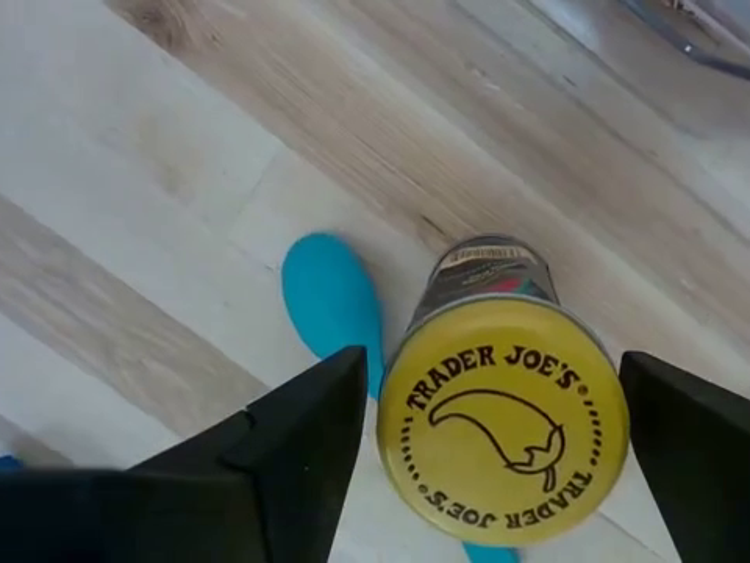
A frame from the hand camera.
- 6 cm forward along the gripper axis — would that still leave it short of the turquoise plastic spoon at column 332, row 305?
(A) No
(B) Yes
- B
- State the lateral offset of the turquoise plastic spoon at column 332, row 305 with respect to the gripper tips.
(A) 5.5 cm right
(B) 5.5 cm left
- B
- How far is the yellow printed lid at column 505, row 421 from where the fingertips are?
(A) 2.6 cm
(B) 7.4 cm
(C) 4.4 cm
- A
